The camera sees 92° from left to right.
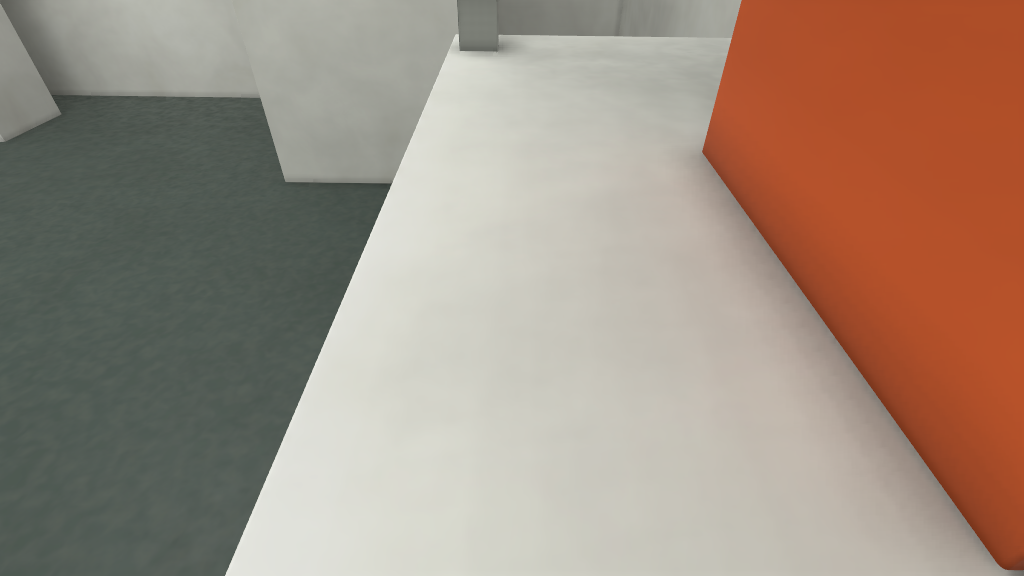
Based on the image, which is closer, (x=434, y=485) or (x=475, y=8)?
(x=434, y=485)

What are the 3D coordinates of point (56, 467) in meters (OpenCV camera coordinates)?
(-1.139, 0.449, 1.244)

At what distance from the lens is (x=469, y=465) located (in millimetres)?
181

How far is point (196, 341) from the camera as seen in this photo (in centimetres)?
159.5

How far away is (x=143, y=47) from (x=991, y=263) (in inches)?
170.60

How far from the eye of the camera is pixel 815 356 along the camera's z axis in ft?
0.740

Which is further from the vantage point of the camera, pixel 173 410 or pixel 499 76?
pixel 173 410

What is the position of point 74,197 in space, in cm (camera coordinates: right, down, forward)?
(-204.5, -42.3, 232.5)

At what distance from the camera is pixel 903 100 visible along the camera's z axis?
19.6 cm

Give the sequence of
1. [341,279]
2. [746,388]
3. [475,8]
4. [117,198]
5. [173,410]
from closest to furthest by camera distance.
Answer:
[746,388], [475,8], [173,410], [341,279], [117,198]

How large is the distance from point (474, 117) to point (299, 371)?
1.272m

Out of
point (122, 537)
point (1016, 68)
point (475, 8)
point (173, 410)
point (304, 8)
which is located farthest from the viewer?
point (304, 8)

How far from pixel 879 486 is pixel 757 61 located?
255 millimetres

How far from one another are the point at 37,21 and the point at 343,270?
124.48 inches

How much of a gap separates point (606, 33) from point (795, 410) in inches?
136.82

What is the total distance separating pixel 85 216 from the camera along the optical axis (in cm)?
219.2

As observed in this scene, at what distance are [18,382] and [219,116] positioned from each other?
88.06 inches

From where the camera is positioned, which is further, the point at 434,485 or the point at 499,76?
the point at 499,76

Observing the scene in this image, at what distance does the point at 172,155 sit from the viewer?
8.865ft

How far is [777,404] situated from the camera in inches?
8.03

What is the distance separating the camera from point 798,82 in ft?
0.880

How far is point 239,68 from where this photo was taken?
10.979 ft

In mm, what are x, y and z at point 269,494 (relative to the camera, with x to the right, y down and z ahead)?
(-83, 71, 171)
